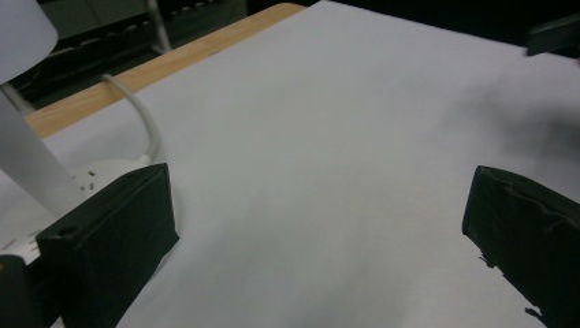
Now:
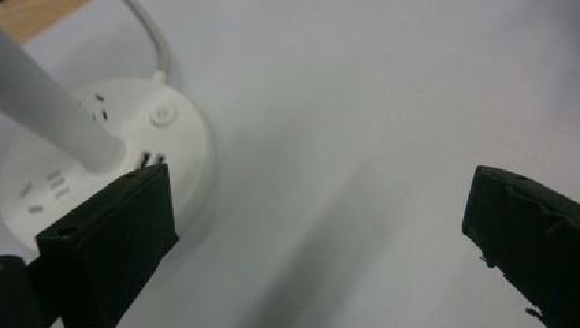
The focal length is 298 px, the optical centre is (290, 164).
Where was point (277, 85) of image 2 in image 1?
[242, 167]
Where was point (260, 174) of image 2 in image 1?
[216, 240]
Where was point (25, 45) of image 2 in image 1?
[45, 139]
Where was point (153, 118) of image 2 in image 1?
hidden
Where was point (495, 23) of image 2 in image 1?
[428, 121]
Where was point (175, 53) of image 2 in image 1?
[163, 143]
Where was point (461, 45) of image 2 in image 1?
[399, 137]
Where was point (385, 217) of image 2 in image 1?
[324, 281]
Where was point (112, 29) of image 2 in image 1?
[118, 125]
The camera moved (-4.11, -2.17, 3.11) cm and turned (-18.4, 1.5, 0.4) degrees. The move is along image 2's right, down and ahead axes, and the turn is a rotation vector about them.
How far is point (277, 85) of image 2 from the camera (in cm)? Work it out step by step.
In image 1: (242, 167)
Lens distortion: small
Without the rotation = (242, 167) rotated by (18.4, -1.5, -0.4) degrees = (231, 68)
Parallax in x = 231 - 277 = -46 px
Pixels from centre = 231 - 290 = -59 px
Depth = (focal length * move right - pixels from centre * move ahead) / parallax = (298 * (-4.11) - (-59) * 3.11) / (-46) = (-1224.78 - (-183.49)) / (-46) = -1041.29 / (-46) = 22.6 cm
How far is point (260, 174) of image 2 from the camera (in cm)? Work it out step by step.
In image 1: (216, 240)
Lens distortion: small
Without the rotation = (216, 240) rotated by (18.4, -1.5, -0.4) degrees = (210, 143)
Parallax in x = 210 - 260 = -50 px
Pixels from centre = 210 - 290 = -80 px
Depth = (focal length * move right - pixels from centre * move ahead) / parallax = (298 * (-4.11) - (-80) * 3.11) / (-50) = (-1224.78 - (-248.8)) / (-50) = -975.98 / (-50) = 19.5 cm
